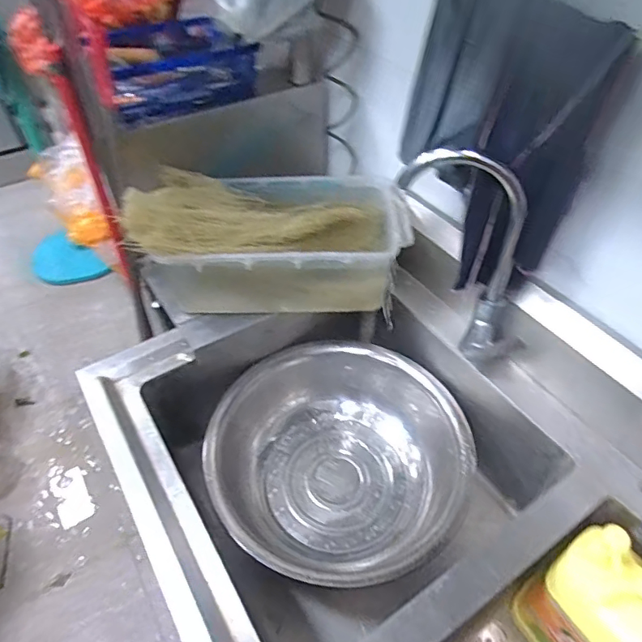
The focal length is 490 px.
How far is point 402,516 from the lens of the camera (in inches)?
36.94

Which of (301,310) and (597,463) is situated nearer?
(597,463)

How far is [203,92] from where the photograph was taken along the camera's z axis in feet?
3.250

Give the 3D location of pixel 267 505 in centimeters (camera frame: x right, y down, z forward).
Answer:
(-10.4, 36.1, 96.2)

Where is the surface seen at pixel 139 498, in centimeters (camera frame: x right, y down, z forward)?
(-27.2, 26.6, 73.8)

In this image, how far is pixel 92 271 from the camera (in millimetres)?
2133

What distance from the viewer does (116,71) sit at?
920 mm

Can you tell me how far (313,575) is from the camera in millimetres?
761

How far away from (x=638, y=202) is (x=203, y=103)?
79.2cm

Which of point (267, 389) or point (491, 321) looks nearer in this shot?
point (491, 321)

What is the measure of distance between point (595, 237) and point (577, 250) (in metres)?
0.029

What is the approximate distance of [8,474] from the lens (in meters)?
1.570

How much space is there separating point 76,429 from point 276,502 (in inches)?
41.59

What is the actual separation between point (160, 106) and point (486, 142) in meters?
0.638

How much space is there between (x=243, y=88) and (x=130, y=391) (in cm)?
66.1

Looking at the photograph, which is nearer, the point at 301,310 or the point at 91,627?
the point at 301,310

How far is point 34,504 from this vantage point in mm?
1540

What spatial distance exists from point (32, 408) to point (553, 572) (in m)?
1.791

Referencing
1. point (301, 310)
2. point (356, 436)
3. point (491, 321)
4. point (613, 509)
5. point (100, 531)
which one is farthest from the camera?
point (100, 531)

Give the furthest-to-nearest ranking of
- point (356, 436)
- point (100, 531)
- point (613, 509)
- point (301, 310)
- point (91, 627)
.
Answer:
point (100, 531), point (91, 627), point (356, 436), point (301, 310), point (613, 509)

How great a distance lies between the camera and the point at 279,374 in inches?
40.00

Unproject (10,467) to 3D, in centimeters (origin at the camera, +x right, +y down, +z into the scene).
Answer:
(-100.2, 47.2, 158.3)

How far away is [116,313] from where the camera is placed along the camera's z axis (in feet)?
7.095
